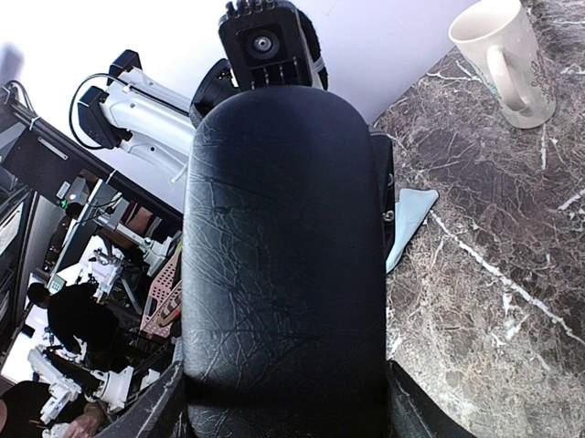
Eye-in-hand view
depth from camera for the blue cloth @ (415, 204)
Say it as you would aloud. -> Thirty-seven centimetres
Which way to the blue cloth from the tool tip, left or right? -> Right
